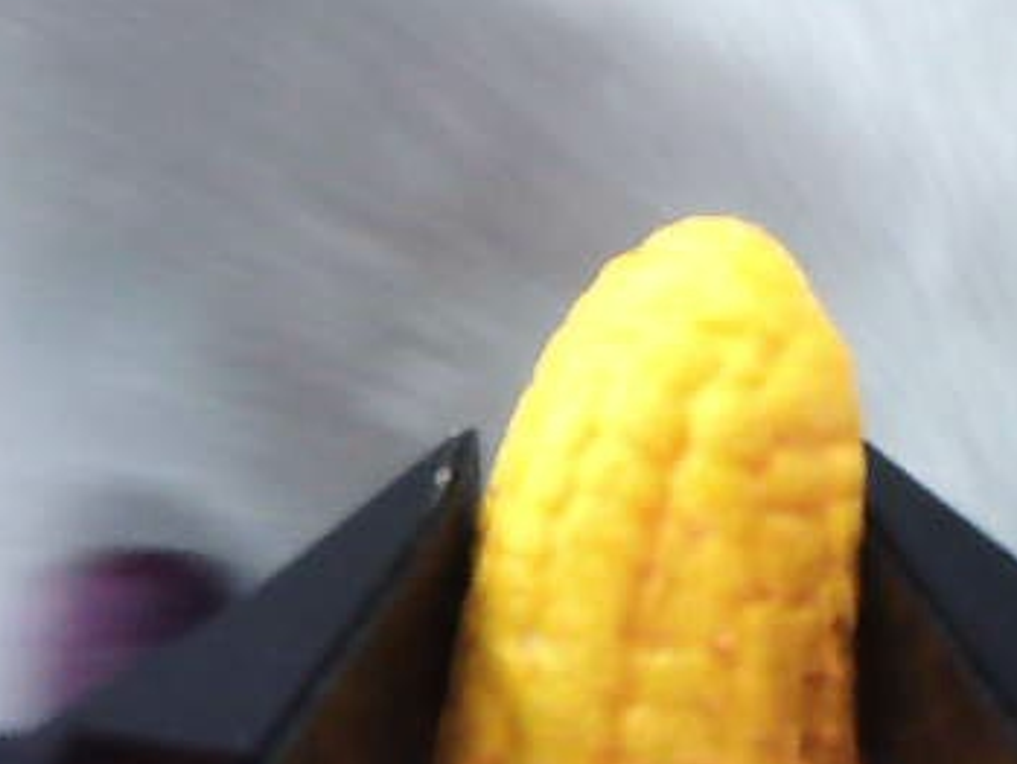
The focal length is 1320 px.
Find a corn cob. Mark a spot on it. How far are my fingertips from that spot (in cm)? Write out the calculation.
Where the fingertips would meet: at (647, 473), depth ~ 13.3 cm
Corn cob: at (671, 558), depth ~ 9.6 cm
Ahead = object depth - fingertip depth = 9.6 - 13.3 = -3.7 cm
Right of the fingertips ~ 0.2 cm
Down from the fingertips ~ -0.1 cm
Total distance = sqrt(ahead**2 + right**2 + down**2) = sqrt((-3.7)**2 + 0.2**2 + (-0.1)**2) = 3.7 cm
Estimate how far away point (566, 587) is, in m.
0.097
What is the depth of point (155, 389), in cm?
25.2
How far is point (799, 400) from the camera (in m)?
0.102
